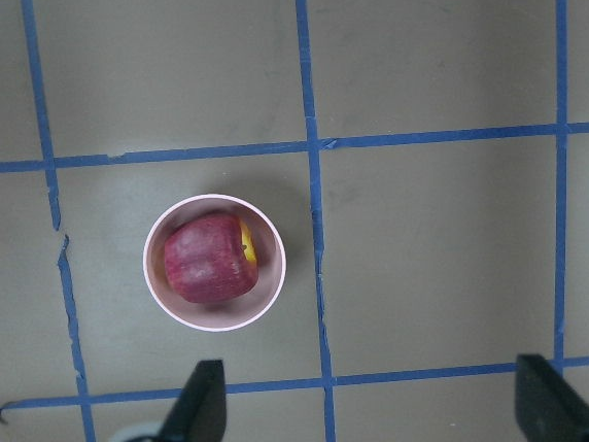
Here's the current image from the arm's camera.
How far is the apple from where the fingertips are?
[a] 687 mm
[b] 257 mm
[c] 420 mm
b
